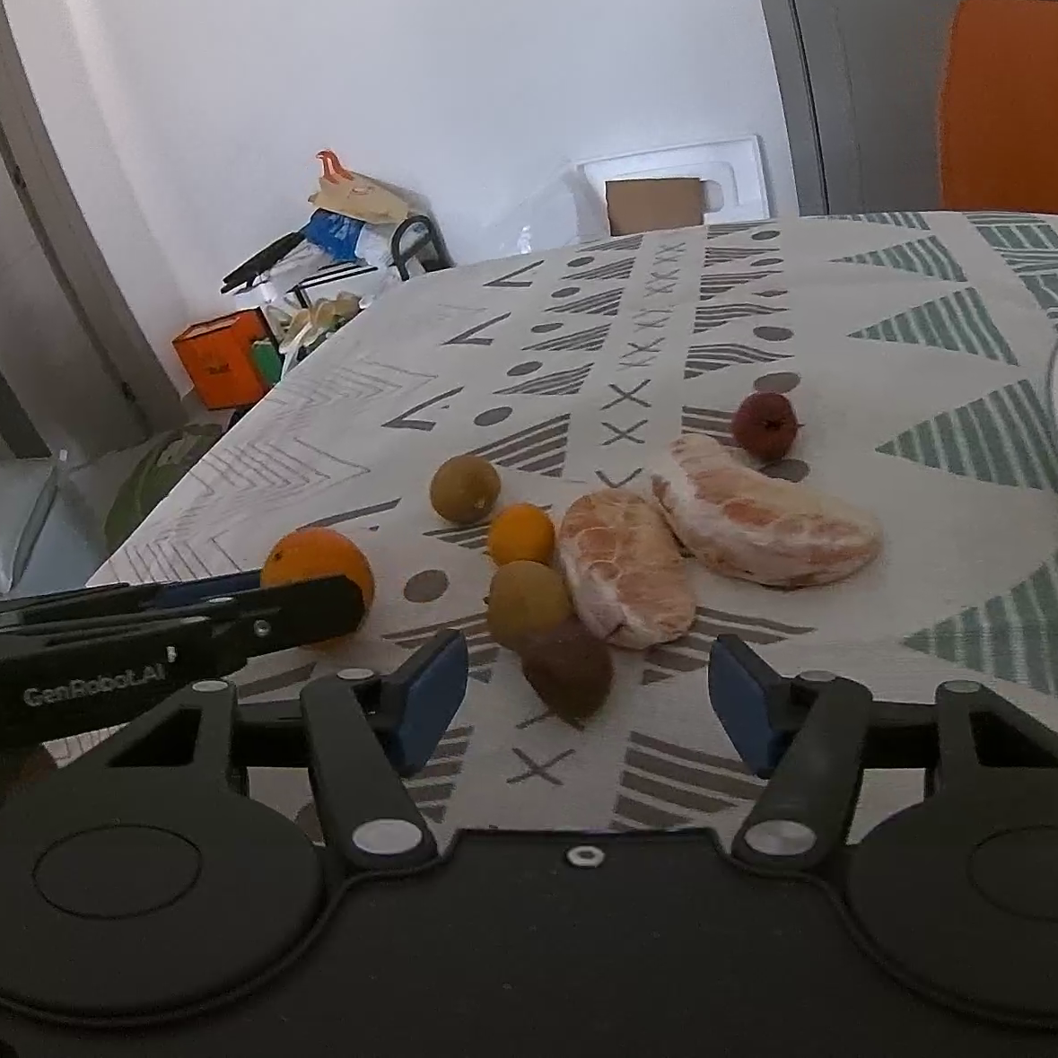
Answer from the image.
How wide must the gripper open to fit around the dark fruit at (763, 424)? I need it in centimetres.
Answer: 2.3 centimetres
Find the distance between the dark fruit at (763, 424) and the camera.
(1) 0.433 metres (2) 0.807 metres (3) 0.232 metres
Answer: 3
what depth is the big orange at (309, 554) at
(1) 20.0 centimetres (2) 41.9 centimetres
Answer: 1
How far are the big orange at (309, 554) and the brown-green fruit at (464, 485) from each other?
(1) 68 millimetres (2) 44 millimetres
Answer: 1
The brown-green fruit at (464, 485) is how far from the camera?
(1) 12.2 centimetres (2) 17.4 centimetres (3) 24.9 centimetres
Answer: 3
